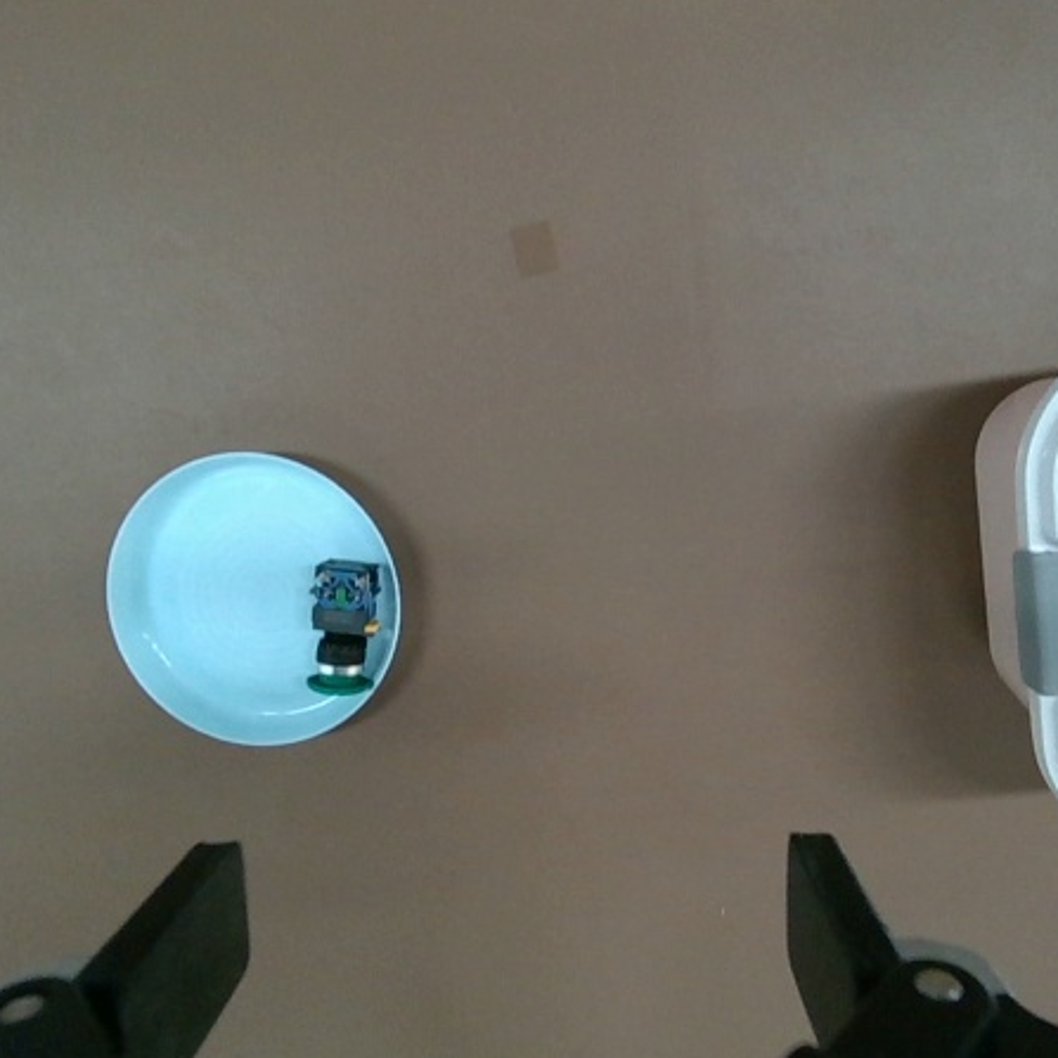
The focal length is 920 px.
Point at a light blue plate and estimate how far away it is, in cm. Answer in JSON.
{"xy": [218, 550], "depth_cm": 57.5}
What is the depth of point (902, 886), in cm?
57.9
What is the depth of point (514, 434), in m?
0.556
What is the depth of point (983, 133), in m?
0.515
